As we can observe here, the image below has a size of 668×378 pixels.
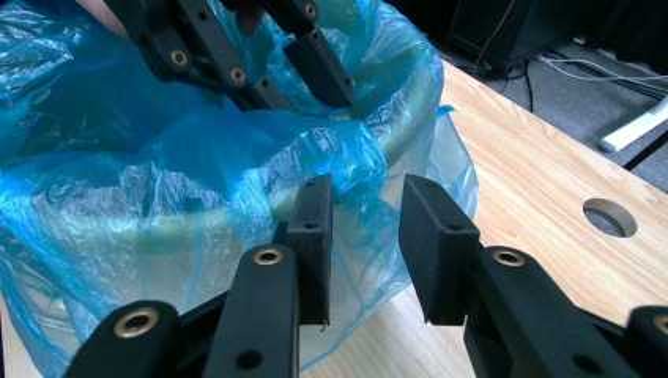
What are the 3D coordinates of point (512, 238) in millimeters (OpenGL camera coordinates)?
(175, -49, -333)

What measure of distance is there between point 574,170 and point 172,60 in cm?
43.5

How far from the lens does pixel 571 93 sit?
5.186 feet

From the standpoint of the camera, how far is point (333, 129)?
0.123 meters

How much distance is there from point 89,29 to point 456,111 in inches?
15.96

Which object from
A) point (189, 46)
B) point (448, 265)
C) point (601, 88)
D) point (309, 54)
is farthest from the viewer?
point (601, 88)

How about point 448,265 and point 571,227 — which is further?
point 571,227

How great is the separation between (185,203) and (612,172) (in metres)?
0.473

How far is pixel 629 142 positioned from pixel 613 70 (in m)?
0.605

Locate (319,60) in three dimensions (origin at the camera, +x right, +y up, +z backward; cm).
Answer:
(-0.7, 6.1, -16.4)

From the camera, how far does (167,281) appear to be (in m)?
0.109

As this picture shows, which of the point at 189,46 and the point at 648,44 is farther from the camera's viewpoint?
the point at 648,44

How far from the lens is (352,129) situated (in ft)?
0.393

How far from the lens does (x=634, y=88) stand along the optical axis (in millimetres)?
1612

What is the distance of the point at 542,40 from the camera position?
5.314 ft

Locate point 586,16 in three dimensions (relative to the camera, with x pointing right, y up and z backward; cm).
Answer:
(133.1, 90.5, -178.5)

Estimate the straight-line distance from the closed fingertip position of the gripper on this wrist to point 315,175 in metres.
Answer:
0.019

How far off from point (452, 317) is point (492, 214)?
305mm

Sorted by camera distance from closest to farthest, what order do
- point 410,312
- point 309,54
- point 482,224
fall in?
point 309,54 → point 410,312 → point 482,224

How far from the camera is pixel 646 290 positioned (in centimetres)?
30.1

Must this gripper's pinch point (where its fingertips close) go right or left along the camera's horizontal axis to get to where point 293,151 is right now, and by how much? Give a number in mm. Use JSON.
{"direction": "left", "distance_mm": 22}

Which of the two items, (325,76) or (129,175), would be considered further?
(325,76)

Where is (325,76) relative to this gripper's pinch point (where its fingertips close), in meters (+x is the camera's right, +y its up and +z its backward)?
(-0.013, 0.062, -0.056)

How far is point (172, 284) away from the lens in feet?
0.364

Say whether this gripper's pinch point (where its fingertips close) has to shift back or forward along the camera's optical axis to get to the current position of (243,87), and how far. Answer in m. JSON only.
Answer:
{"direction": "forward", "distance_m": 0.025}

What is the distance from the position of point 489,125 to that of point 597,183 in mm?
137

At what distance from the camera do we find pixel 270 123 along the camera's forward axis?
13.2cm
